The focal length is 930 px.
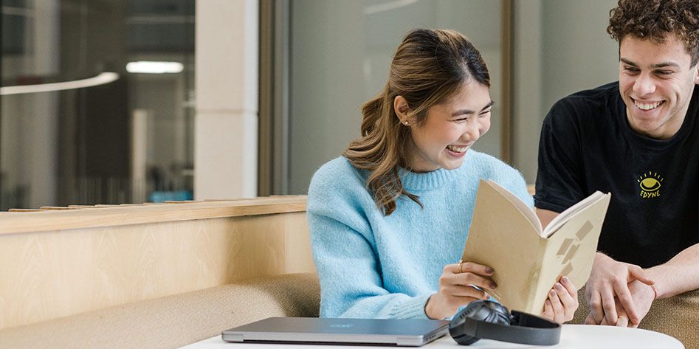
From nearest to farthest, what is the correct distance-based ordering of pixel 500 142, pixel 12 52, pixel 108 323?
1. pixel 108 323
2. pixel 500 142
3. pixel 12 52

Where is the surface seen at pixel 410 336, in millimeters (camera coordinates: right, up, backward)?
(109, -288, -1636)

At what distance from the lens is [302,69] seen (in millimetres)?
5331

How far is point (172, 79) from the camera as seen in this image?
5607mm

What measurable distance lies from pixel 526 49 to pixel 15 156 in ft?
10.6

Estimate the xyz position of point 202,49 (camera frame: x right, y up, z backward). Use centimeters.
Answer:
(-81, 69, -514)

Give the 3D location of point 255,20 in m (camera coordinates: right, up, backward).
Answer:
(-0.52, 0.87, -5.22)

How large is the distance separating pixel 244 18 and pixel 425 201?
3005 mm

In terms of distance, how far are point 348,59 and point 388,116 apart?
9.86 feet

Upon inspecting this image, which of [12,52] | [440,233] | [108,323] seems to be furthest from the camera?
[12,52]

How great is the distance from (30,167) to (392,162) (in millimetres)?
4171

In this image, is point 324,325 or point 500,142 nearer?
point 324,325

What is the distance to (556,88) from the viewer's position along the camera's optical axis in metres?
4.92

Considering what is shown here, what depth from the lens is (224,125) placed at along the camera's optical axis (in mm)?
5125

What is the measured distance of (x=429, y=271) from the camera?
2326mm

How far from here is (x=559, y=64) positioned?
4.91 m

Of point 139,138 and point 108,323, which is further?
point 139,138

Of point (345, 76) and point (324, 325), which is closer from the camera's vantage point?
point (324, 325)

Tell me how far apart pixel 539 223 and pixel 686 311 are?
66 centimetres

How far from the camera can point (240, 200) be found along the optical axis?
296cm

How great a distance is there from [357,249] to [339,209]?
10 cm

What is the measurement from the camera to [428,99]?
2211mm

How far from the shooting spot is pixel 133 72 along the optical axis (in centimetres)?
574
